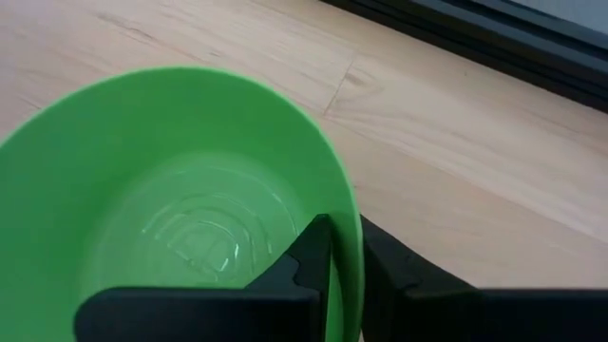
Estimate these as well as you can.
What's the camera depth reading for the point at (522, 238)? -> 13.4 centimetres.
The point at (541, 48) is how far from the camera? -> 14.7 centimetres.
What depth would a depth sensor at the camera report for the point at (49, 75)? -> 16.4 centimetres.
